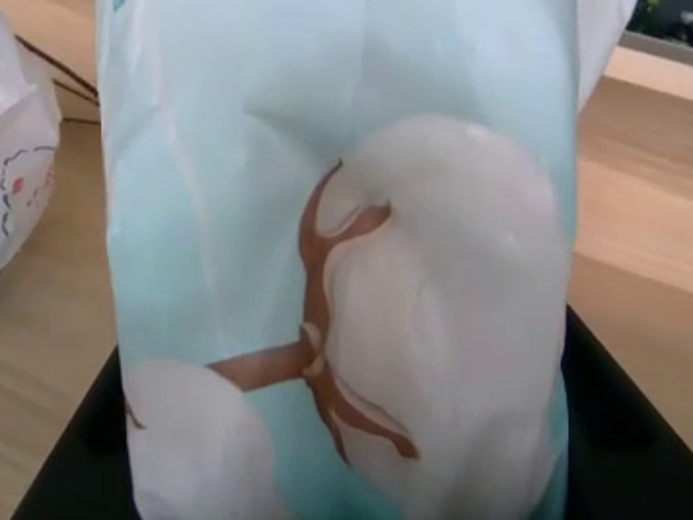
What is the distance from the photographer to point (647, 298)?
20.47 inches

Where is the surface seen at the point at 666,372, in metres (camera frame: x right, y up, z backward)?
(0.214, -0.076, -0.439)

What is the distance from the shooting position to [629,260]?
56.2 centimetres

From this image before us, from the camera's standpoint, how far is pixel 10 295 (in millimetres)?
333

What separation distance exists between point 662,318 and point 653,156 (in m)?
0.129

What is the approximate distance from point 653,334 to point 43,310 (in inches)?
16.24

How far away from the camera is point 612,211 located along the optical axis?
55.1 centimetres

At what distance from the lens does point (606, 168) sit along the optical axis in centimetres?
53.9

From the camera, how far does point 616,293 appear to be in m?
0.518

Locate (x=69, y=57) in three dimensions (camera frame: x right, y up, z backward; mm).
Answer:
(-267, 194, -600)

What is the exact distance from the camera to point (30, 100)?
1.188 ft

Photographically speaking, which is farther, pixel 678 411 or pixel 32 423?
pixel 678 411

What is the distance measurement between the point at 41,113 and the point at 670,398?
426mm

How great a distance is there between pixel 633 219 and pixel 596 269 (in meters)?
0.054

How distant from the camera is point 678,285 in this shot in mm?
546

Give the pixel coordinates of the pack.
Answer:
[343, 269]

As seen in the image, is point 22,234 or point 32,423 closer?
point 32,423
